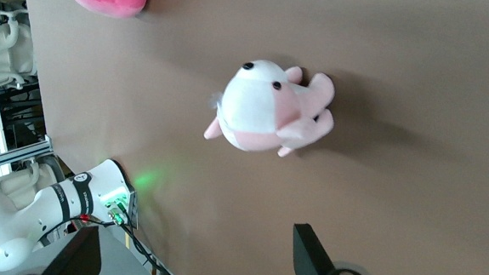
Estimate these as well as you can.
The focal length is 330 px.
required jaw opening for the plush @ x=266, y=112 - 10.3 centimetres.
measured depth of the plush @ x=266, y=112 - 38.7 centimetres.
